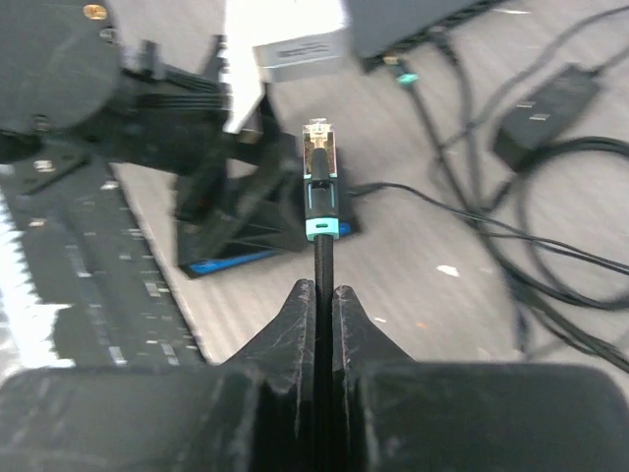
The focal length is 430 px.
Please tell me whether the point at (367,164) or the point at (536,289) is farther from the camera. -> The point at (367,164).
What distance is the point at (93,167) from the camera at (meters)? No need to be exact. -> 0.40 metres.
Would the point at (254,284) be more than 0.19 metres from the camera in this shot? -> Yes.
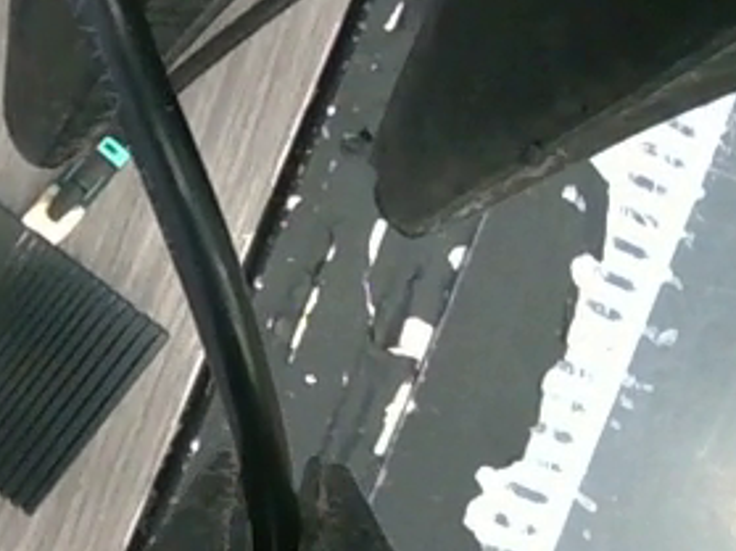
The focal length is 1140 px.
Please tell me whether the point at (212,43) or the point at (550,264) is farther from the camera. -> The point at (550,264).
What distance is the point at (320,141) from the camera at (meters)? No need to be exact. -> 0.36 metres.
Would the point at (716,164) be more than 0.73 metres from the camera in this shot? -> No.
